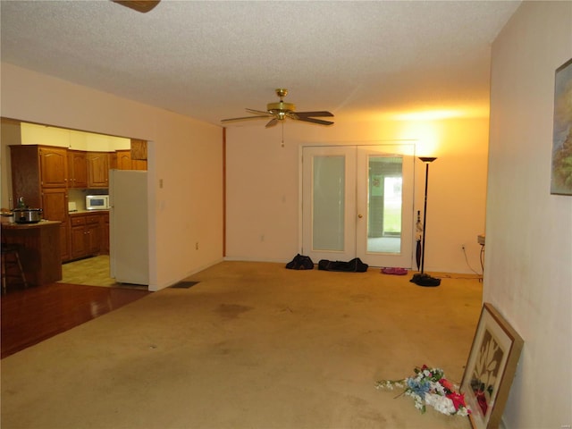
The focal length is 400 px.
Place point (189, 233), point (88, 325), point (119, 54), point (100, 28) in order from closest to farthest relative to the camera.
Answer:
point (100, 28), point (119, 54), point (88, 325), point (189, 233)

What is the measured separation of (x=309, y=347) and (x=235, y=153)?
449cm

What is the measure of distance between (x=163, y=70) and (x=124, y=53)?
1.57 feet

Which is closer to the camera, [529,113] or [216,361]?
[529,113]

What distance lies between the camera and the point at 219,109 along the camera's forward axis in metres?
5.34

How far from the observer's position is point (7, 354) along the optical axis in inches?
132

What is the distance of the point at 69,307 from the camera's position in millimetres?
4617

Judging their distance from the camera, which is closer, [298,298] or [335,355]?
[335,355]

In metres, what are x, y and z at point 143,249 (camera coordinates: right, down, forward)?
(-1.98, 0.49, 5.50)

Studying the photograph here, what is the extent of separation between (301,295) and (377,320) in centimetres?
119

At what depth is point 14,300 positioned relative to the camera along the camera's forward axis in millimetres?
4910

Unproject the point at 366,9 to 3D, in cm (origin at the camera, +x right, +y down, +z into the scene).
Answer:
(47, -119, 229)

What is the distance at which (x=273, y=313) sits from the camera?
4.38m

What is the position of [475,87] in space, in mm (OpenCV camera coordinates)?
(1992, -1336, 4148)

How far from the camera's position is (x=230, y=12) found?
2.35m

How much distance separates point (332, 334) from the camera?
3.78 m

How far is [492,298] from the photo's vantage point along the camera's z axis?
2721mm

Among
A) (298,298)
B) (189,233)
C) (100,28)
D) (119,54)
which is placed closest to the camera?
(100,28)

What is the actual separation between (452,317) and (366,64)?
275 centimetres

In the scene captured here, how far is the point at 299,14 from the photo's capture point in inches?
93.0

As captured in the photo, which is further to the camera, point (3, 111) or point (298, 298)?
point (298, 298)

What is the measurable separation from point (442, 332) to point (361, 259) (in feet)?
9.70

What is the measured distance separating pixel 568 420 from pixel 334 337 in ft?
7.50
